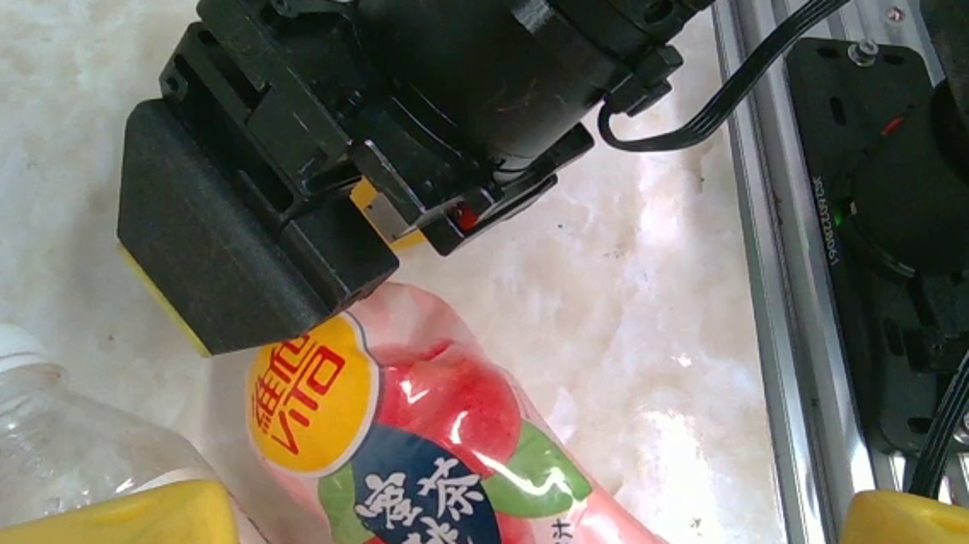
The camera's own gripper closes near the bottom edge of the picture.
The camera's distance to the pink peach-label plastic bottle located at (427, 491) comes out to 16.2 centimeters.
Looking down the gripper's axis, the fingertips are behind the metal rail located at (768, 287) by 17.7 centimeters.
To reach the metal rail located at (768, 287), the hand has to go right.
The TCP must translate sideways to align with the pink peach-label plastic bottle located at (427, 491), by 2.7 centimeters to the left.
